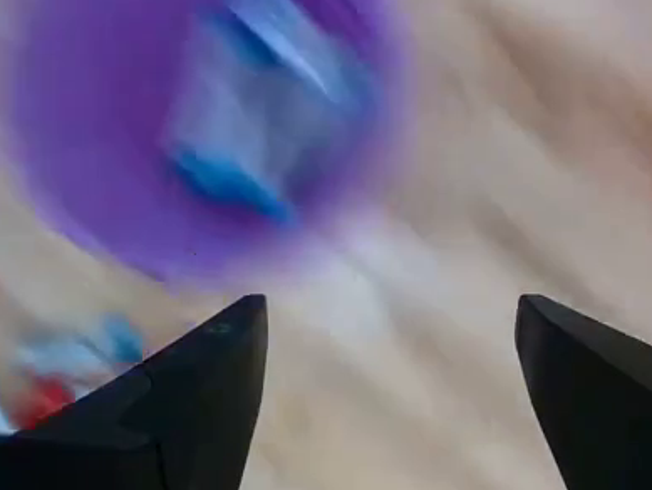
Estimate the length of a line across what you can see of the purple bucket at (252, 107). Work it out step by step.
True span ≈ 20.3 cm
Endpoints: (9, 107), (394, 107)
Span in pixels = 394 − 9 = 385 px
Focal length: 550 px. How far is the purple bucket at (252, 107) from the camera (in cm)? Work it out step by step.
Distance = focal length × true span ÷ span in pixels = 550 × 20.3 ÷ 385 = 29.0 cm
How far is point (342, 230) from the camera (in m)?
0.35
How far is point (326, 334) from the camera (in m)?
0.35
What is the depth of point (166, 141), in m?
0.33
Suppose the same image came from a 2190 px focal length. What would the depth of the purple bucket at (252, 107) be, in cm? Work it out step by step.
Distance = focal length × true span ÷ span in pixels = 2190 × 20.3 ÷ 385 = 115.5 cm
